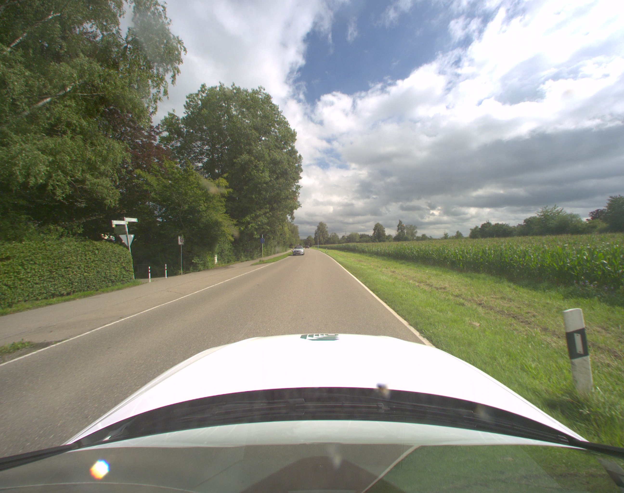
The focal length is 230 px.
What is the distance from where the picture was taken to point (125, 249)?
41.7 feet

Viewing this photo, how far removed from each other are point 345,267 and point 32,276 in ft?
48.5

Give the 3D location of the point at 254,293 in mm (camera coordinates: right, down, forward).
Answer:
(-2037, 1589, 7731)

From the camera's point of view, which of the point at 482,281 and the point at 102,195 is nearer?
the point at 482,281

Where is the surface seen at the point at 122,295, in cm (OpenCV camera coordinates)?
(-790, 204, 950)

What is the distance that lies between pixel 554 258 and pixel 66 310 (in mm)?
17121

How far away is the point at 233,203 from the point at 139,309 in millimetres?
21818

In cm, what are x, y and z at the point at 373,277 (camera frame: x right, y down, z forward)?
(265, 146, 1075)

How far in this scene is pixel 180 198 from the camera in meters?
17.2

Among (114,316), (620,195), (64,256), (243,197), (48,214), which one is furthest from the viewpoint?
(620,195)

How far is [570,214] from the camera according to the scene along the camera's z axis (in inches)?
2792

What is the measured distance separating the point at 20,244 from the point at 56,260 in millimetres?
1115

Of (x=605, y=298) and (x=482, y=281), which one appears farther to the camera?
(x=482, y=281)

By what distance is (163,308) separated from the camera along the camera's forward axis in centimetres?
625

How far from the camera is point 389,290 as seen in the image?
754 centimetres

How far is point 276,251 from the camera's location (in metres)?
58.7

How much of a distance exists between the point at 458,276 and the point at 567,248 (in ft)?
13.6

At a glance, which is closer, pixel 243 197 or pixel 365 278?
pixel 365 278

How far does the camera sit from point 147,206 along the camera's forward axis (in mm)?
17690

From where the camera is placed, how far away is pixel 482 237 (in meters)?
22.2

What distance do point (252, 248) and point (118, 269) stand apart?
23718 mm

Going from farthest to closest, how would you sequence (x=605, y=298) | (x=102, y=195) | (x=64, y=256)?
(x=102, y=195)
(x=64, y=256)
(x=605, y=298)

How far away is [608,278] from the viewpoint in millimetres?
7281
